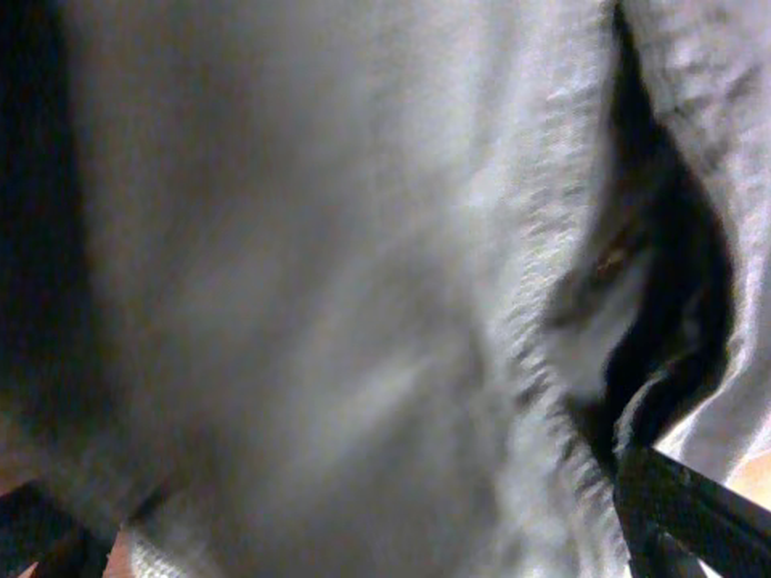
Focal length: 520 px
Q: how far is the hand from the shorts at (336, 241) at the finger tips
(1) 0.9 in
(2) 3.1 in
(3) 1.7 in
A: (3)
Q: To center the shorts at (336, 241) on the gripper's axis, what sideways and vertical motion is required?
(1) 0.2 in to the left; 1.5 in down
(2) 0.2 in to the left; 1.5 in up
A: (2)
